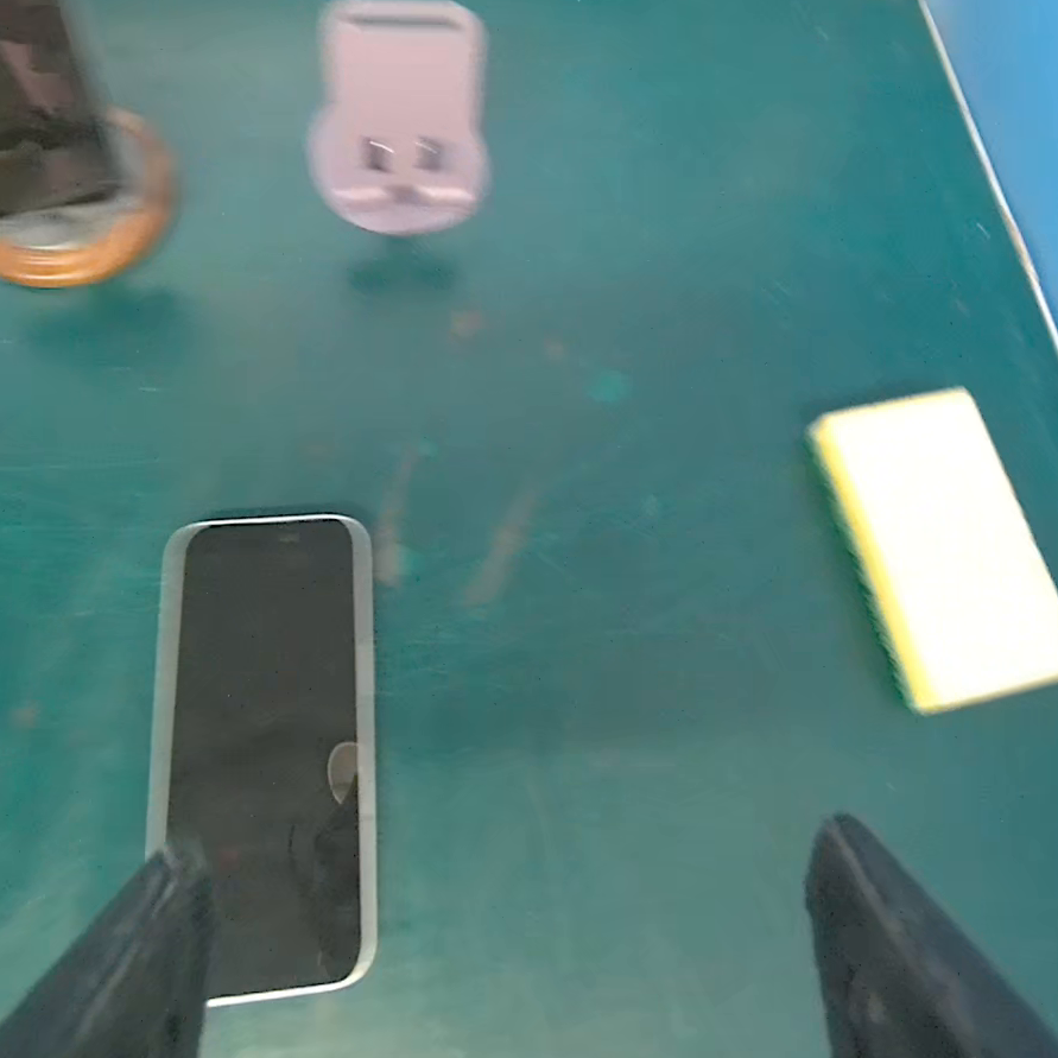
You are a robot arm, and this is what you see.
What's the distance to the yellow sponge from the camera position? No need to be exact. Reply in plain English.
326 mm from the camera.
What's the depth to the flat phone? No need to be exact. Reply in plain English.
284 mm, roughly.
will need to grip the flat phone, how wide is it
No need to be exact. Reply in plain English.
Around 78 mm, I'd say.
